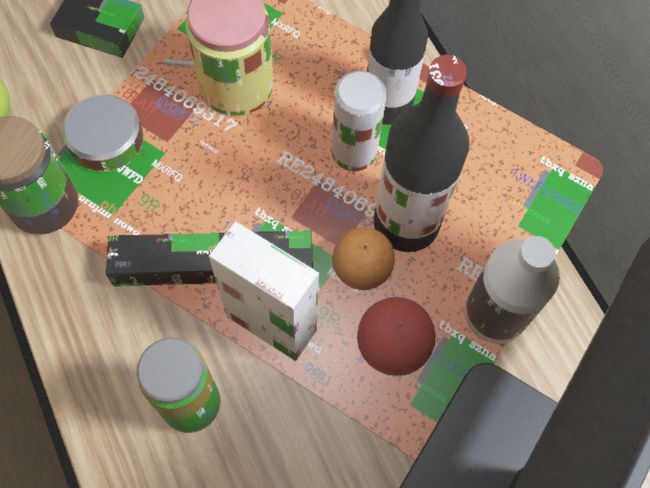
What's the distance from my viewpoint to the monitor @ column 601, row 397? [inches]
23.2

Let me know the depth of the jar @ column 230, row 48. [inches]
34.0

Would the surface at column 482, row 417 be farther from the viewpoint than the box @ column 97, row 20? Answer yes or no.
No

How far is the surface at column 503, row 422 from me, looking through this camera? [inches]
33.4

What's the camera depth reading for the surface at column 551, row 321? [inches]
35.5

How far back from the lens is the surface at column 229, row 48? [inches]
33.9

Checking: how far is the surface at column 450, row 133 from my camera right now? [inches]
28.5

